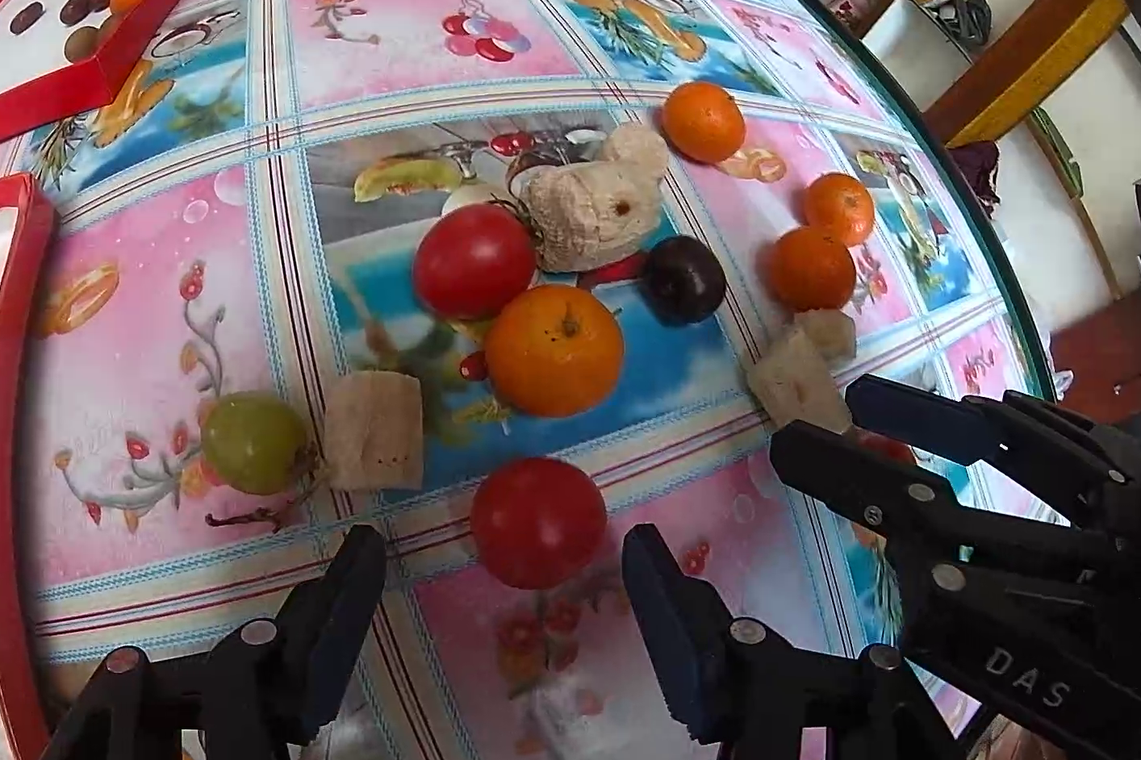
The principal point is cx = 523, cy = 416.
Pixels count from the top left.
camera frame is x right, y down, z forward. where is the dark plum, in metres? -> (0.056, -0.038, 0.141)
